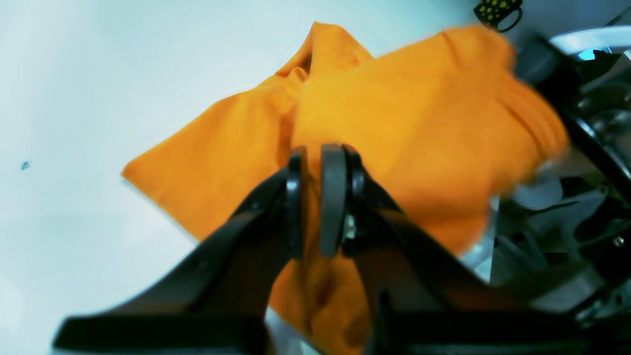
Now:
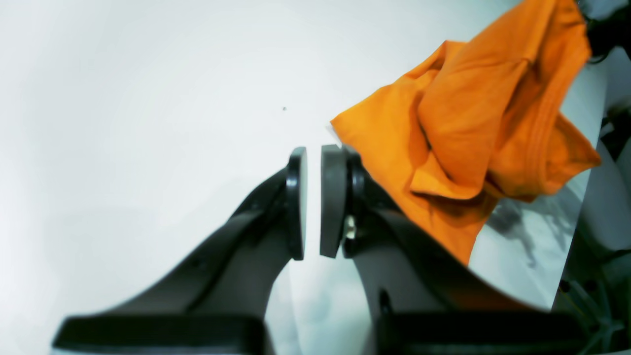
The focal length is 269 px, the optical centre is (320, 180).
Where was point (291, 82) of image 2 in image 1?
[50, 111]
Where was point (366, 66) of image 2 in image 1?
[212, 65]
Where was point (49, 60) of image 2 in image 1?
out of view
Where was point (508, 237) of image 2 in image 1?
hidden
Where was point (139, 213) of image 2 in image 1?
out of view
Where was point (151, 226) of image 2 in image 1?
out of view
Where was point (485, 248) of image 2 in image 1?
hidden
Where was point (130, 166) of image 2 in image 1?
out of view
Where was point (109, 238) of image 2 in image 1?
out of view
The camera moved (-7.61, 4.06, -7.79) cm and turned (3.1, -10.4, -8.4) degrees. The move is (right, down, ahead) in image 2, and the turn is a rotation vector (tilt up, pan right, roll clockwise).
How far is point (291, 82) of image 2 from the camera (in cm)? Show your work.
Match in image 1: (50, 111)
Lens distortion: too large to triangulate
Depth by eye: about 23.0 cm
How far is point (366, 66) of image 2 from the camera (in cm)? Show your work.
Match in image 1: (212, 65)
Lens distortion: small
Corrected for the turn = (212, 65) rotated by (-3.1, 10.4, 8.4) degrees = (282, 77)
Disparity in x = 282 - 366 = -84 px
Pixels from centre = 282 - 320 = -38 px
Depth = (focal length * move right - pixels from centre * move ahead) / disparity = (269 * (-7.61) - (-38) * (-7.79)) / (-84) = (-2047.09 - 296.02) / (-84) = -2343.11 / (-84) = 27.9 cm
